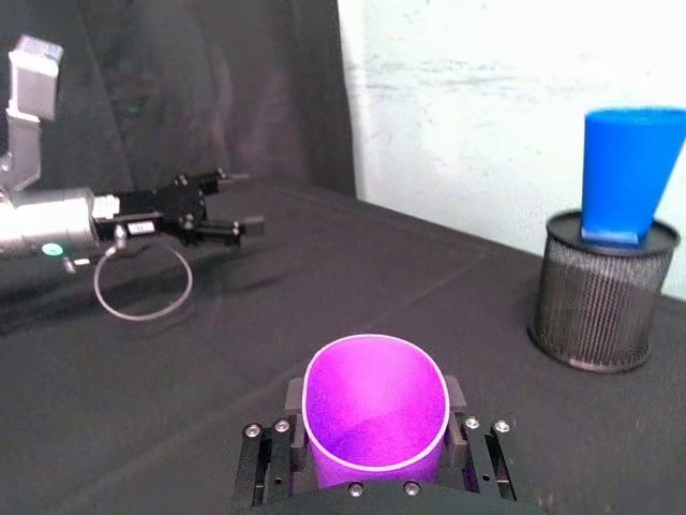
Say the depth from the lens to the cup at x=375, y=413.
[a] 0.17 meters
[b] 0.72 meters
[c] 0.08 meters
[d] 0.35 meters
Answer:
a
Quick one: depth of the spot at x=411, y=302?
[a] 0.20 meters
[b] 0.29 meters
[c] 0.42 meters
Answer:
c
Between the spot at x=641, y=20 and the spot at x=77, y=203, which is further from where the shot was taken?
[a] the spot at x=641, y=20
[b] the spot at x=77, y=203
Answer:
a
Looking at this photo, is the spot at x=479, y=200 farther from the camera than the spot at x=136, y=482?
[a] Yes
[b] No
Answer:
a
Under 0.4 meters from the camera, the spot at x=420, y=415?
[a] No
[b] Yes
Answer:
b
